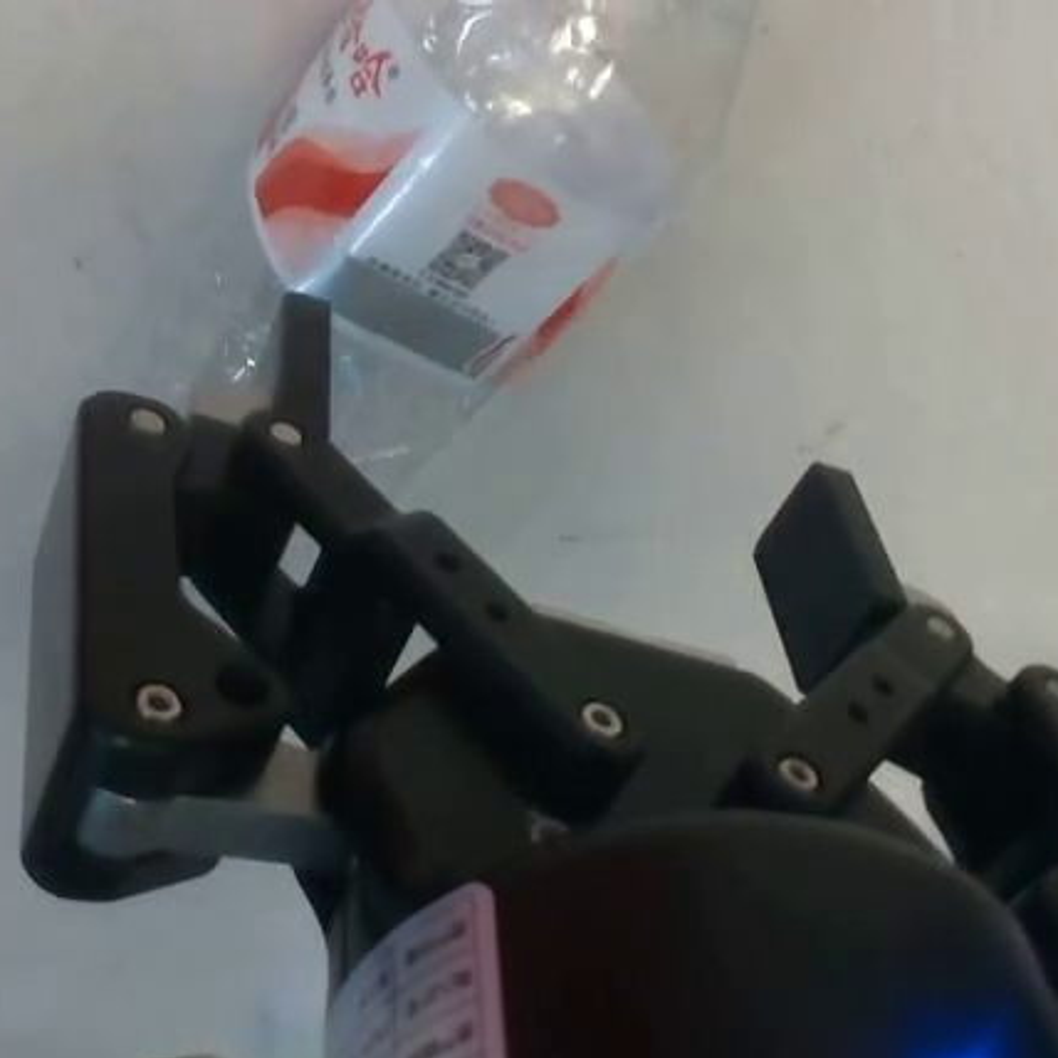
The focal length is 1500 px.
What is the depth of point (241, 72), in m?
0.302
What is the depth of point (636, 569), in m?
0.442
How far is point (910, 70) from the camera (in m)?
0.314
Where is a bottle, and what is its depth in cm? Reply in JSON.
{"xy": [458, 174], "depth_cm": 25.7}
